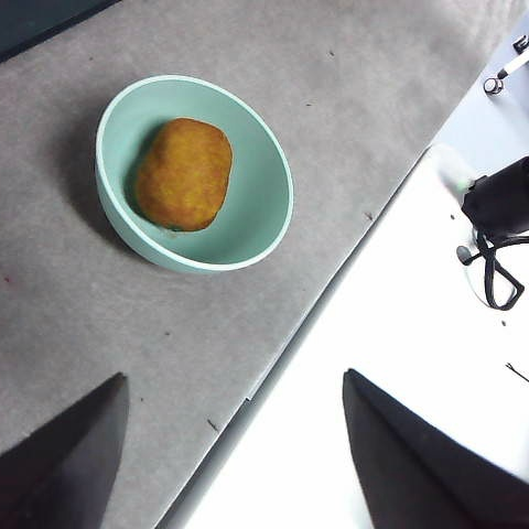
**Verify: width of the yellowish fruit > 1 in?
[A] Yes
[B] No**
A

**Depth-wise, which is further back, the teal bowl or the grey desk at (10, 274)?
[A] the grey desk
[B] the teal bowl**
B

